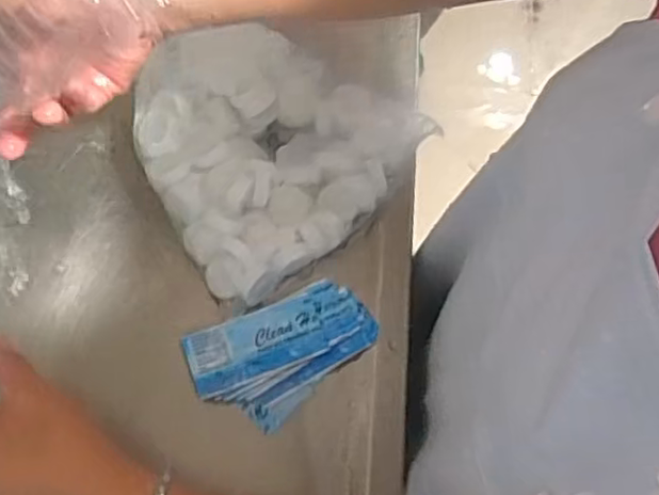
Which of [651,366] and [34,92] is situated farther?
[34,92]

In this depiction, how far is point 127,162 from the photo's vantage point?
556 millimetres

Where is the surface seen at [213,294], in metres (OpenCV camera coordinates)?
(-0.089, 0.036, 0.523)

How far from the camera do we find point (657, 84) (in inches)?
10.56

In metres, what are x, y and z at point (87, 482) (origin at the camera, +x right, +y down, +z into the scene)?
(-0.127, 0.124, 0.359)

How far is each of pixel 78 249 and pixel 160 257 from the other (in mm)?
63

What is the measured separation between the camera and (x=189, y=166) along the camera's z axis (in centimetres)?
52.2

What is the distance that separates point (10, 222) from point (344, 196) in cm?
26.1

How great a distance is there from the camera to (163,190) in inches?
20.37

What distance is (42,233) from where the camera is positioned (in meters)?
0.529

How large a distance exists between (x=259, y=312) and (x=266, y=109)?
0.540 feet

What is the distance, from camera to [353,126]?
1.814ft

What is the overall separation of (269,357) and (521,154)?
0.241 m

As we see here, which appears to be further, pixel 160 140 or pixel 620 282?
pixel 160 140

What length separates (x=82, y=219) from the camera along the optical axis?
54.0 cm

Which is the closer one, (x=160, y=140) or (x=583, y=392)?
(x=583, y=392)

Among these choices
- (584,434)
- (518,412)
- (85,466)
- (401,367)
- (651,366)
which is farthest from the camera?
(401,367)

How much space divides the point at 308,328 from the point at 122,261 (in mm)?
156

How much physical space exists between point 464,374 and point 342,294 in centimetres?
15.9

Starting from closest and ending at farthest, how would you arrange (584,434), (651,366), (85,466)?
(651,366) → (584,434) → (85,466)

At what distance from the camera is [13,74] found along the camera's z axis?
383mm

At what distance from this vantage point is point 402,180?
0.557 metres

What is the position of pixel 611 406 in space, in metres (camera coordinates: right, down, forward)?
(0.097, 0.055, 0.235)
